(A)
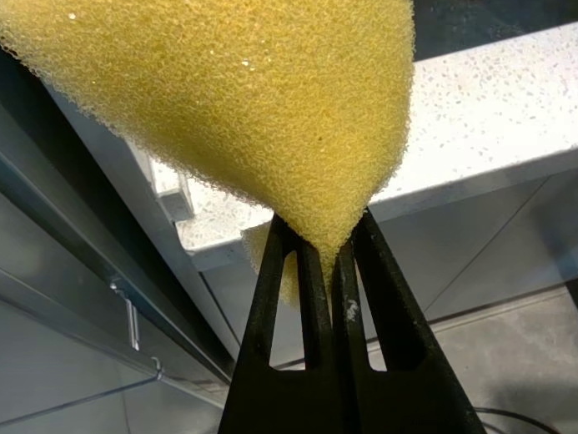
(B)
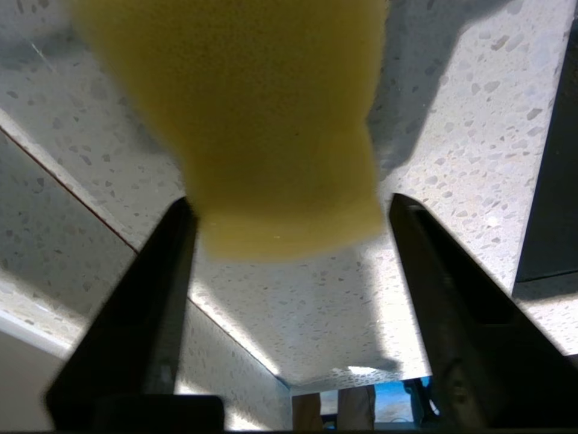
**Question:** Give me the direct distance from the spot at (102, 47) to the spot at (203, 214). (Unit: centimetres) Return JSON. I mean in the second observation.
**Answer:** {"result_cm": 5.1}

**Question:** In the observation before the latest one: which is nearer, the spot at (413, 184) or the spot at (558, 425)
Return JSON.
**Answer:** {"result": "spot at (413, 184)"}

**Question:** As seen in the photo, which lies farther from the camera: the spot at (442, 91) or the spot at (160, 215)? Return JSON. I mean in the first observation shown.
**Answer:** {"result": "spot at (442, 91)"}

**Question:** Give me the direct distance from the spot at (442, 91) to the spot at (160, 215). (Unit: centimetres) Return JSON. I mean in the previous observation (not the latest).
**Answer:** {"result_cm": 21.6}

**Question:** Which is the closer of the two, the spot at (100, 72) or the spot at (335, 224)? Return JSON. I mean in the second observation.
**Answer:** {"result": "spot at (100, 72)"}

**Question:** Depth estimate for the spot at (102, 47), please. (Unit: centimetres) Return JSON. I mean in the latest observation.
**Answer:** {"result_cm": 9.3}

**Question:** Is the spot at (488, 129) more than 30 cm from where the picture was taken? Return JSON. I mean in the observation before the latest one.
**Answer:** {"result": true}

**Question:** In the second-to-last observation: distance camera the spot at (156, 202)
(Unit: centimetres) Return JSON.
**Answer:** {"result_cm": 31.9}

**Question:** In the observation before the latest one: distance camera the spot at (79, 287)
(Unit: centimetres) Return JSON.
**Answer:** {"result_cm": 30.8}

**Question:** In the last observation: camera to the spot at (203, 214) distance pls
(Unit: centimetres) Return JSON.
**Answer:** {"result_cm": 11.7}

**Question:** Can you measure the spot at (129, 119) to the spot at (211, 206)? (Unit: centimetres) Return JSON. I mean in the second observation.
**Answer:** {"result_cm": 3.5}

